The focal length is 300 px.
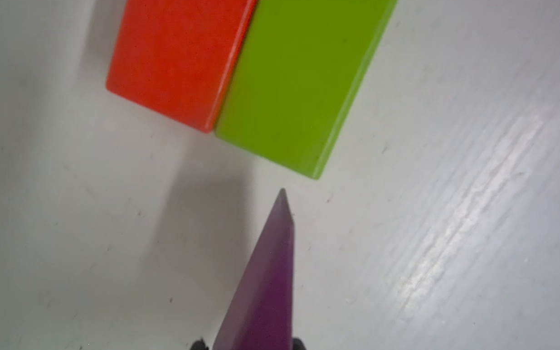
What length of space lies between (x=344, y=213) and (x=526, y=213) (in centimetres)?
6.0

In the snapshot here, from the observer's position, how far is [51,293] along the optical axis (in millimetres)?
116

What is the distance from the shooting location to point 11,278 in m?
0.114

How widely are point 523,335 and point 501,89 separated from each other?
85 mm

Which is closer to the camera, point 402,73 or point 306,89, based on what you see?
point 306,89

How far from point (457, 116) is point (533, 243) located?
5.1cm

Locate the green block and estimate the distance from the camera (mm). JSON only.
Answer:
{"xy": [318, 40], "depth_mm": 72}

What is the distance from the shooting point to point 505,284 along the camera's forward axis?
117 mm

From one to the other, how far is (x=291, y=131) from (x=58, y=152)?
8.8 cm

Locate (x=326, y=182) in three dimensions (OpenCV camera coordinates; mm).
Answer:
(15, 3, 108)

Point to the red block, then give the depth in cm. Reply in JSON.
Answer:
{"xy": [190, 17], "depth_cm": 7.0}

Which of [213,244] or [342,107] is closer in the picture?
[342,107]

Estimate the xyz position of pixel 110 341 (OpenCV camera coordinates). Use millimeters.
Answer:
(-72, 66, 121)

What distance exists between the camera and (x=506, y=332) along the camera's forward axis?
121mm

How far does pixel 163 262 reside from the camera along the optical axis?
0.374 ft

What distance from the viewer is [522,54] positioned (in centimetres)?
10.1

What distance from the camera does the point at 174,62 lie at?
0.072m

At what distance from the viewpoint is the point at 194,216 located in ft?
0.361
